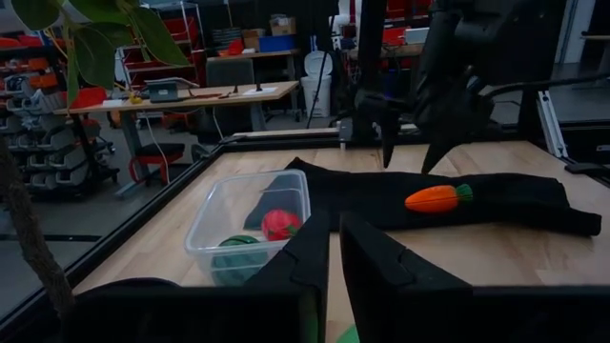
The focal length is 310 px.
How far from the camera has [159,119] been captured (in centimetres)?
409.3

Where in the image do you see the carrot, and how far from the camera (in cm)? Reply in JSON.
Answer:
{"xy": [437, 198], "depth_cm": 44.1}

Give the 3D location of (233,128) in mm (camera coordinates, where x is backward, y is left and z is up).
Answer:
(-2703, 641, 407)

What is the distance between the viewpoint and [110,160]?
337.5 centimetres

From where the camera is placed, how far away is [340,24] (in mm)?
2395

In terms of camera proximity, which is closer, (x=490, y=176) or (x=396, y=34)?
(x=490, y=176)

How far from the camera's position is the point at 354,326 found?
0.267 meters

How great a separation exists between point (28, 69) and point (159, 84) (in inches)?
45.39

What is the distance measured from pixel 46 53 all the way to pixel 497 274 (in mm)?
3285

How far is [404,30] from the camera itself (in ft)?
8.333

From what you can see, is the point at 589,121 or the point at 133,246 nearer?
the point at 133,246

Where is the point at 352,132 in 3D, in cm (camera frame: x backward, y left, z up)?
(-76.3, -11.1, 10.3)

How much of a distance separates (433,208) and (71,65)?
42.7 cm

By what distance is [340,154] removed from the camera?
72.6 cm

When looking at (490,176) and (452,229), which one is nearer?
(452,229)

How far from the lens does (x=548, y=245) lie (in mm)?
369

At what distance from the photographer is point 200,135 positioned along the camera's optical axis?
2840mm

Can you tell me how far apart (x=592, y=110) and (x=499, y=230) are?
384.4 cm
